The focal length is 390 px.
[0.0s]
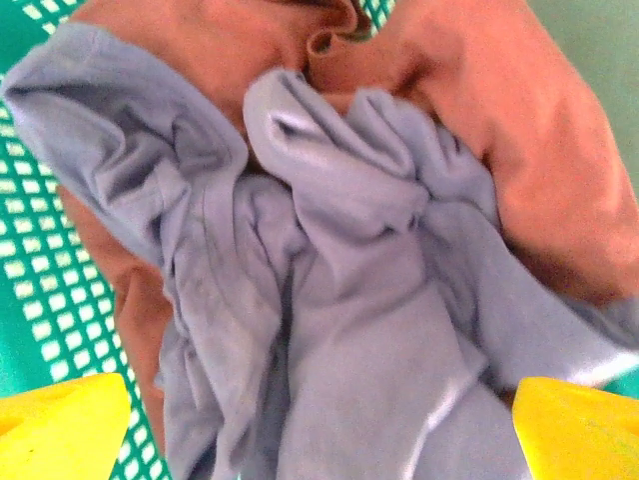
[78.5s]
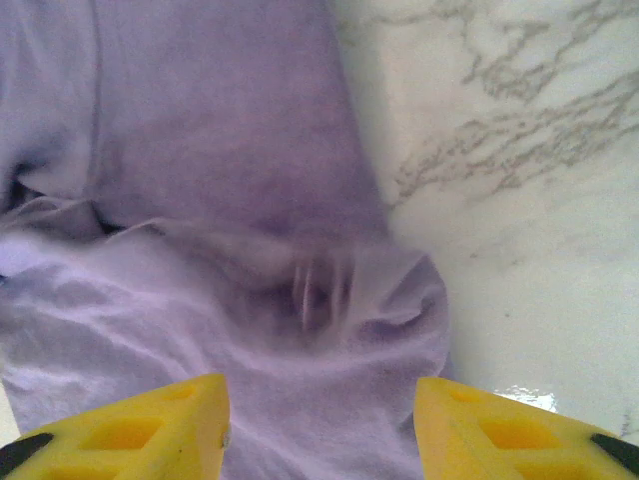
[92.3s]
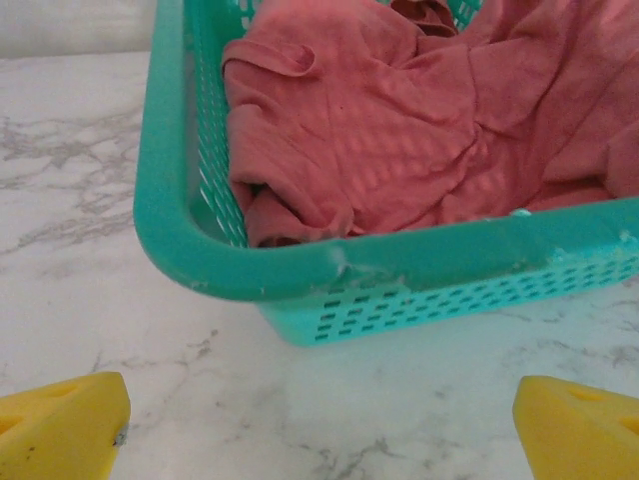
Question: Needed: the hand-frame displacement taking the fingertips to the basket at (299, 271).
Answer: Left: 5 millimetres; up: 29 millimetres; forward: 8 millimetres.

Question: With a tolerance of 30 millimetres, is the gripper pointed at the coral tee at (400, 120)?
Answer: No.

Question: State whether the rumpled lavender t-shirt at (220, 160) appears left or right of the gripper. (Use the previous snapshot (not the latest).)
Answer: Left.

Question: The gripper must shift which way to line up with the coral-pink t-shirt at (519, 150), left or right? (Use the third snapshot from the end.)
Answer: Right.

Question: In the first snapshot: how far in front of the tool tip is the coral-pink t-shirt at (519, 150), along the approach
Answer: Around 88 millimetres.

